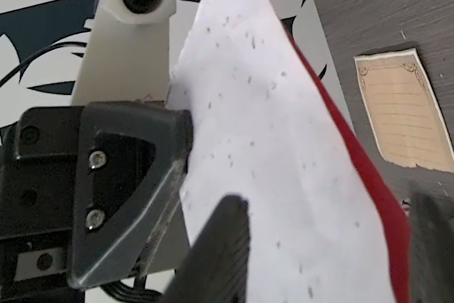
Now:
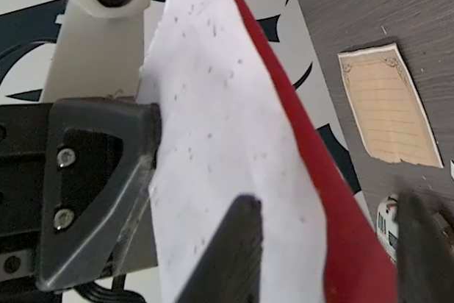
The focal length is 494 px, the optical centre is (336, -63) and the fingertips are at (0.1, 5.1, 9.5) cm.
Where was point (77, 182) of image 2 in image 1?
[108, 183]
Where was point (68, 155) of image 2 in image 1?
[99, 157]
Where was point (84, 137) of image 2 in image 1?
[116, 141]
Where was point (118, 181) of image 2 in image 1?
[150, 184]
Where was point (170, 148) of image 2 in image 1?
[205, 154]
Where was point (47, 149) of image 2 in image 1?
[79, 151]
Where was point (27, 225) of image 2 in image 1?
[60, 224]
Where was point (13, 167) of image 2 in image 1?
[46, 167]
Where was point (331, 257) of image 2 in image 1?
[391, 259]
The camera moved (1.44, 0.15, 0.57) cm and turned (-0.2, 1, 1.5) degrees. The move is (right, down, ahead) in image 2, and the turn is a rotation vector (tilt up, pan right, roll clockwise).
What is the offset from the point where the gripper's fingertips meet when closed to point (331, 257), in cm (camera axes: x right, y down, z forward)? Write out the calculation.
Match in image 1: (391, 259)
Lens distortion: small
Corrected for the turn = (391, 259) rotated by (0.2, -1, -1.5) degrees = (391, 255)
Disparity in x = 391 - 331 = 60 px
Pixels from centre = 391 - 336 = 55 px
Depth = (focal length · move right - pixels from centre · move ahead) / disparity = (494 · 1.44 - 55 · 0.57) / 60 = (711.36 - 31.35) / 60 = 680.01 / 60 = 11.3 cm
Right of the camera ≈ -0.1 cm
Down from the camera ≈ 6.8 cm
Offset = (right, down, depth) - fingertips = (-0.1, 6.8, 11.3) - (0.1, 5.1, 9.5) = (-0.2, 1.7, 1.8) cm
Would closing now pinch that exact spot? no
